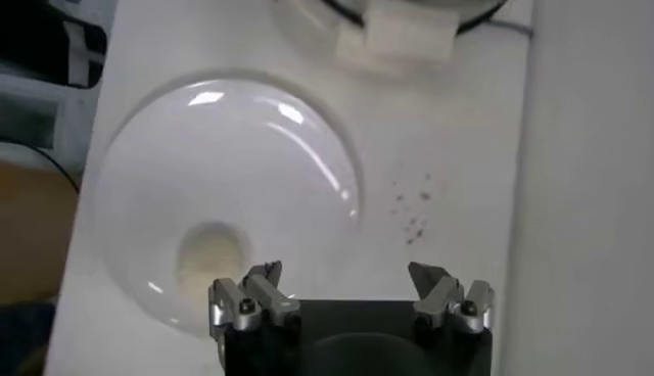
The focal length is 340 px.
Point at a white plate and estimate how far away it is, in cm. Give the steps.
Location: (228, 158)
Opposite edges: (100, 243), (348, 157)
Size in pixels = √((348 - 100)² + (243 - 157)²) = 262 px
Physical size ≈ 32.2 cm
Distance from the camera = focal length · physical size / size in pixels = 340 · 32.2 / 262 = 41.8 cm
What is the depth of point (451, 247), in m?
0.499
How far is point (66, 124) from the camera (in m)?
0.871
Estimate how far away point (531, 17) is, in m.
0.533
